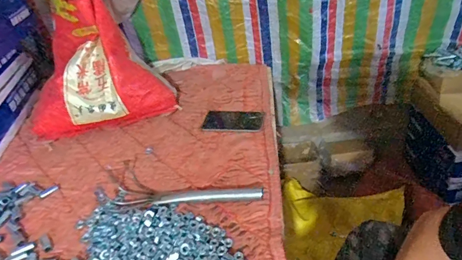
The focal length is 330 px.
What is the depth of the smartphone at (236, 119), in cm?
85.4
